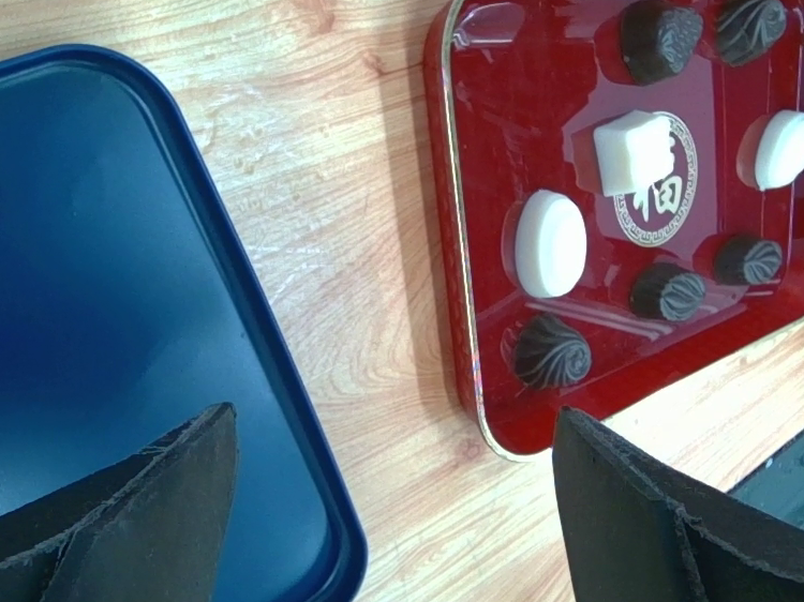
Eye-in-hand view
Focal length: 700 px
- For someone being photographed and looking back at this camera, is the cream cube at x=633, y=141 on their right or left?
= left
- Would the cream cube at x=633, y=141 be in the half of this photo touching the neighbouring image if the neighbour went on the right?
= yes
